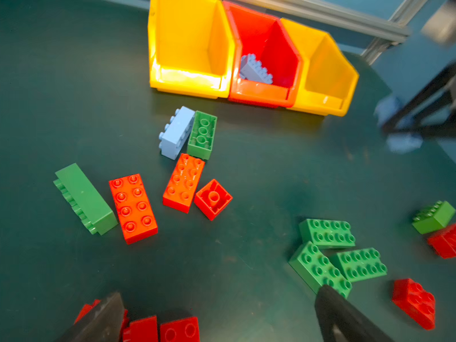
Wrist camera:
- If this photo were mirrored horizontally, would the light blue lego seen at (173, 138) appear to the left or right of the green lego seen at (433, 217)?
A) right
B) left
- A
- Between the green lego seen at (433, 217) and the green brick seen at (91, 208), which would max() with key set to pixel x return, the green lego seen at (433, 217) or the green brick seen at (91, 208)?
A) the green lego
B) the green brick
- A
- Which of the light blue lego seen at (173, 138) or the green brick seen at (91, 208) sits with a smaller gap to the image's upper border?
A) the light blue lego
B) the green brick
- A
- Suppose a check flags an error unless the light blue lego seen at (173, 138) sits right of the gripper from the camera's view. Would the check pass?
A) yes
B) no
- B
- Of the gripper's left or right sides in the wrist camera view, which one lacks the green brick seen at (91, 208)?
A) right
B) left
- A
